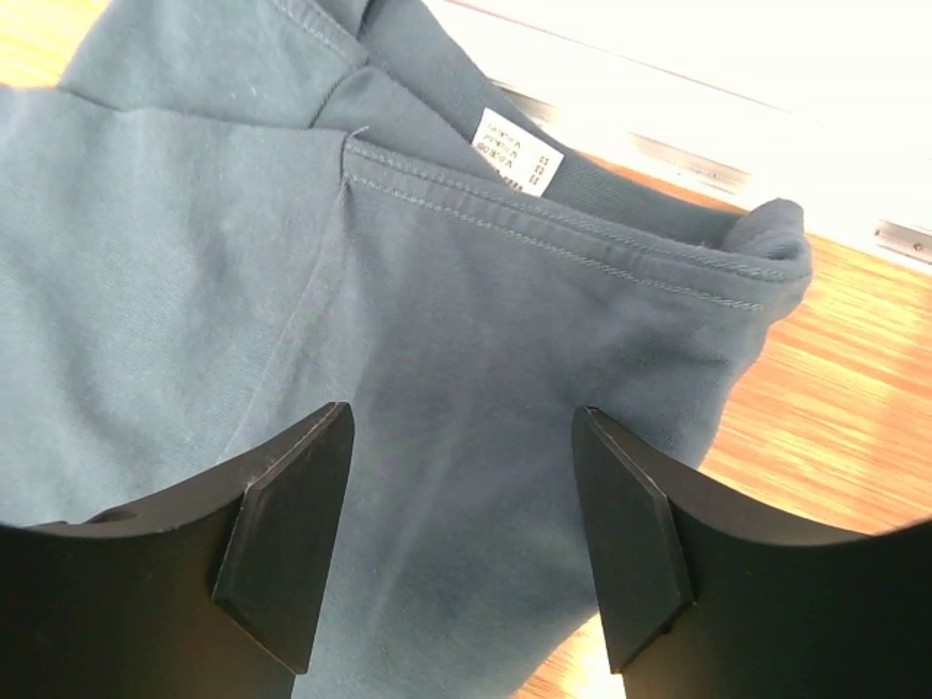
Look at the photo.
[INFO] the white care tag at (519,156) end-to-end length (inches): 1.0
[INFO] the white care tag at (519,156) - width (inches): 0.5
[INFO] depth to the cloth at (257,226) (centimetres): 17.3
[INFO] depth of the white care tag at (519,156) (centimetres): 16.2
